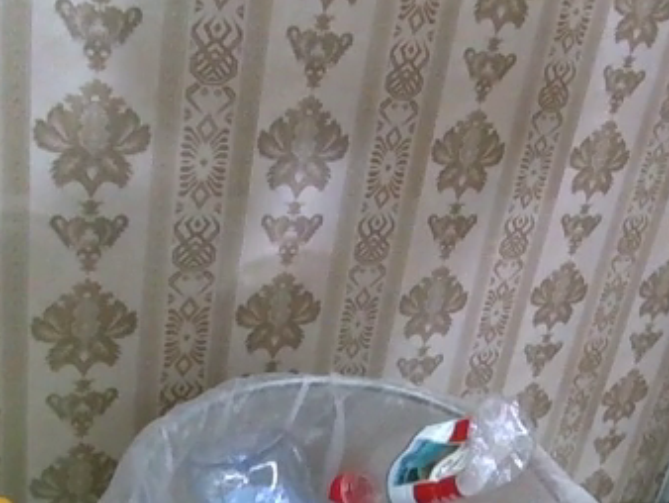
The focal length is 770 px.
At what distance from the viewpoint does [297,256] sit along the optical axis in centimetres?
58.9

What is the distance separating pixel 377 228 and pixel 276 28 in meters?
0.18

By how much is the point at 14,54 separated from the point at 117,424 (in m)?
0.28

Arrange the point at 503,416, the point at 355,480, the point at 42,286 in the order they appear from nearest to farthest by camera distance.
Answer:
the point at 503,416 → the point at 42,286 → the point at 355,480

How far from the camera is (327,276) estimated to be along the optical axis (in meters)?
0.61

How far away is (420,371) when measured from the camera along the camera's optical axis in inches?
27.21

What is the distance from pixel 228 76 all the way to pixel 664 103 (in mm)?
400

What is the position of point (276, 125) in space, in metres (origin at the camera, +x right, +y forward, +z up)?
(-0.039, 0.536, 0.087)

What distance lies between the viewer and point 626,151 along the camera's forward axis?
67.8cm

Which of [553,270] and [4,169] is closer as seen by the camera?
[4,169]

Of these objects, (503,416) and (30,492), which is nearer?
(503,416)

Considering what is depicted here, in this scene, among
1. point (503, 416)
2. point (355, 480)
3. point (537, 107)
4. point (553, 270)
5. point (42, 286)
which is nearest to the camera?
point (503, 416)

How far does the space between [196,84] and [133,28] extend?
5.2cm

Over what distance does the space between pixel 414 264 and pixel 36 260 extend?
0.29 m

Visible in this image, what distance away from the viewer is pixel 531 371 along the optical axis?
2.470 feet

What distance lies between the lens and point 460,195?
62.5 centimetres

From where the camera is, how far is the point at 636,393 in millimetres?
841

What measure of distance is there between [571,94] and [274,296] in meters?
0.29

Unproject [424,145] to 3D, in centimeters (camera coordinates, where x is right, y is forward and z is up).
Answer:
(7.0, 59.0, 8.2)

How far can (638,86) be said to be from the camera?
65.1cm

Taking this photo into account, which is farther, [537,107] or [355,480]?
[537,107]

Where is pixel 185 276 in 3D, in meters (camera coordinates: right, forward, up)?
(-0.105, 0.558, -0.017)

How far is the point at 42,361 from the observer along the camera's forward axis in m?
0.54
